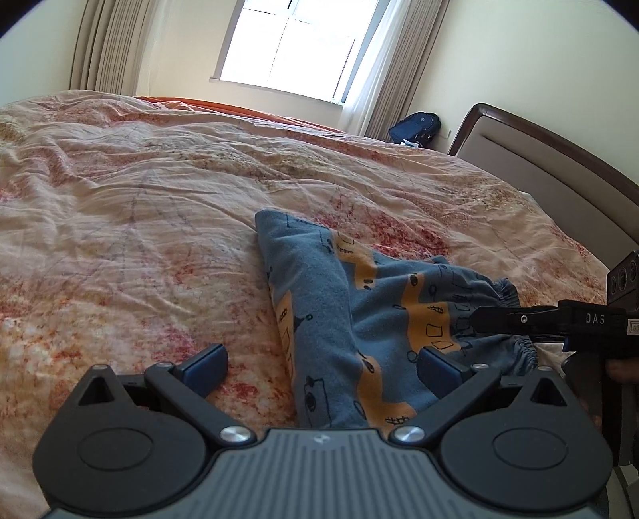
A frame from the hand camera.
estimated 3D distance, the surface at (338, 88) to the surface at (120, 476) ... 368.6 centimeters
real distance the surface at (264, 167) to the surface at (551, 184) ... 154.0 centimeters
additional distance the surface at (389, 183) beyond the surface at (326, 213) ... 16.6 centimeters
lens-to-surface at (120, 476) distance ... 3.8 centimeters
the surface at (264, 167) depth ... 36.1 centimeters
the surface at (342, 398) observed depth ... 11.8 centimeters
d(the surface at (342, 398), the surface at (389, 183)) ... 44.0 centimeters
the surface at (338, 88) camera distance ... 295.5 centimeters
